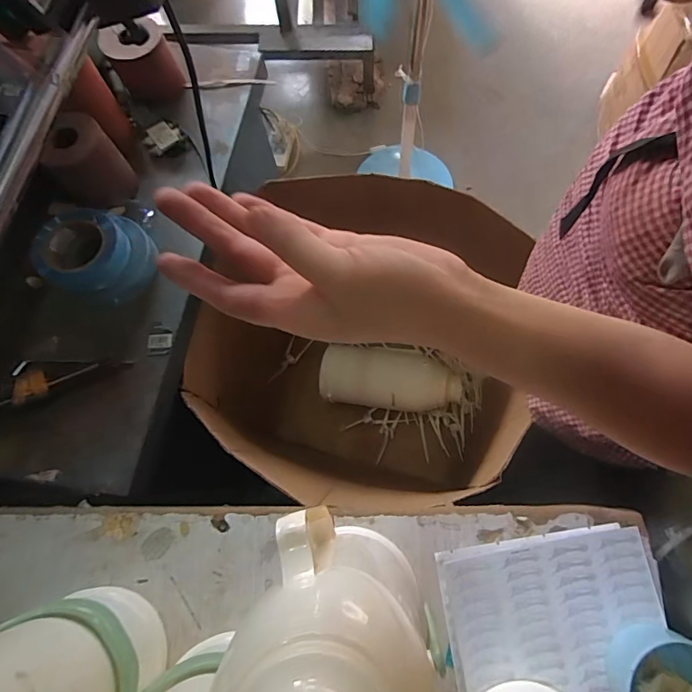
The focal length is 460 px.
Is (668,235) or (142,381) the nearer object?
(668,235)

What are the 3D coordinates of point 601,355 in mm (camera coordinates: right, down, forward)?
(146, 5, 248)

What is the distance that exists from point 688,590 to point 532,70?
5.498 feet

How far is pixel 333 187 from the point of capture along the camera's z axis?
835mm

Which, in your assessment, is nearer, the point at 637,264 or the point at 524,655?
the point at 637,264

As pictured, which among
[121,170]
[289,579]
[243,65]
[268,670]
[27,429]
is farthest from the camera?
[243,65]

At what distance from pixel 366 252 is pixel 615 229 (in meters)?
0.317

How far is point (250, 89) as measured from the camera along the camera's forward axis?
0.849m

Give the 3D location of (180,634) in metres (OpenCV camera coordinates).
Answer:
(-0.185, 0.327, 0.554)

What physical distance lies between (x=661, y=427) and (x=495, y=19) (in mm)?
1925

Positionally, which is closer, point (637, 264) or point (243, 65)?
point (637, 264)

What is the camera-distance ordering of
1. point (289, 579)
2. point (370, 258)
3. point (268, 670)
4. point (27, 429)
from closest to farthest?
point (370, 258)
point (268, 670)
point (289, 579)
point (27, 429)

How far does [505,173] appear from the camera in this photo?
4.860 feet

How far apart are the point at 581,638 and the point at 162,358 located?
0.650 meters

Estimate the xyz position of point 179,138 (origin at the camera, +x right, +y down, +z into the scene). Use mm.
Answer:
(-283, -360, 803)

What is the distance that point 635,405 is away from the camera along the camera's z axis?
25.5 cm

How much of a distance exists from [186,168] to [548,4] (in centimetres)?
176.5

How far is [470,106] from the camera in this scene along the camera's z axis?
152.7 centimetres

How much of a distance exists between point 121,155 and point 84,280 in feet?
0.746

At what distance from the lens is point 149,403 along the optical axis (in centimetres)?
68.2

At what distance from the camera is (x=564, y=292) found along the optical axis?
0.647 metres

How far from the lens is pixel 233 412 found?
1.235 m

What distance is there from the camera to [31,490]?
2.283 feet
